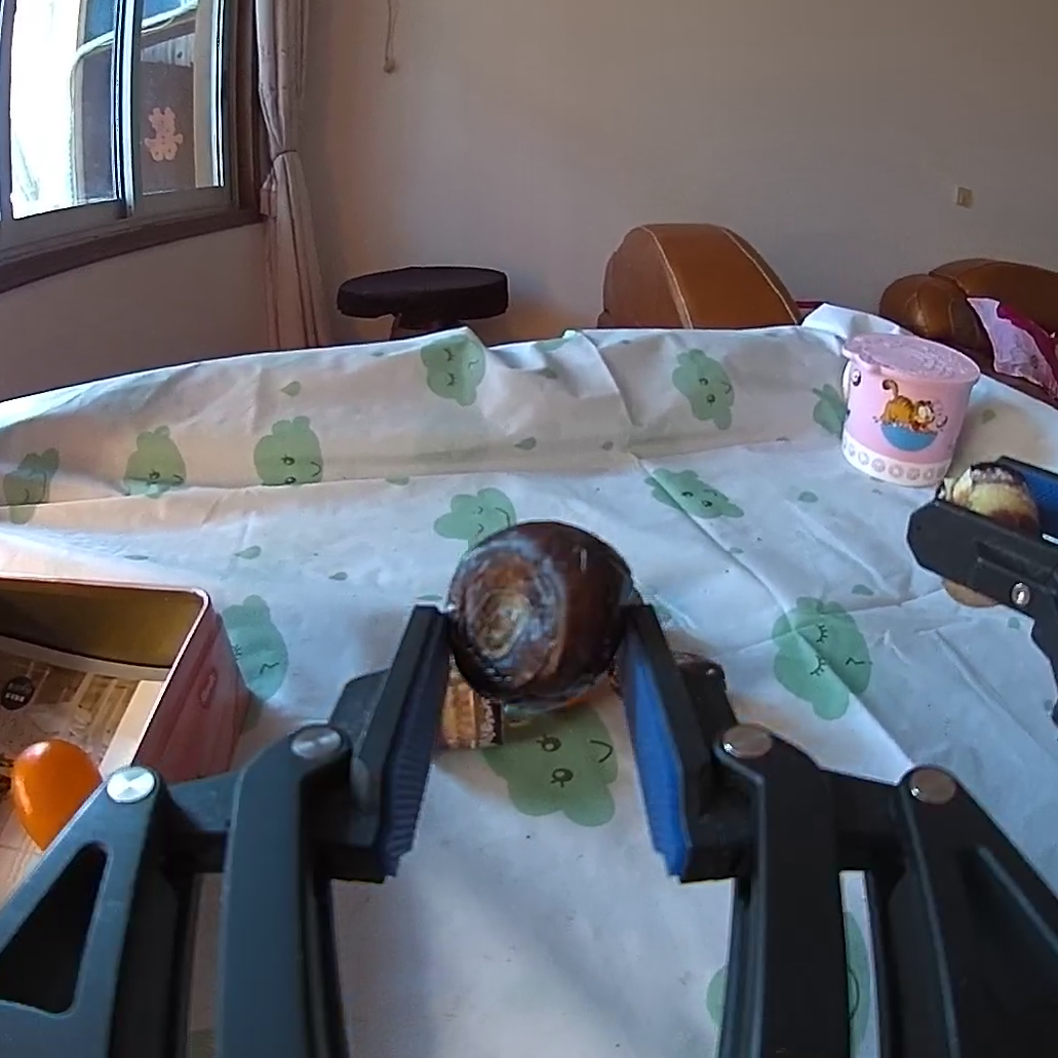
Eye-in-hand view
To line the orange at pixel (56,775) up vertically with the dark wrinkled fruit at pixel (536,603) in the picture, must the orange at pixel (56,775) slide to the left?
no
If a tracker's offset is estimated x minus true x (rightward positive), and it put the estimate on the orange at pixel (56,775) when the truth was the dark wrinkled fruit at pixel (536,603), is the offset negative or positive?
negative
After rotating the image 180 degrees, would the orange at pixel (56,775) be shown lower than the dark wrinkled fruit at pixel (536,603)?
no
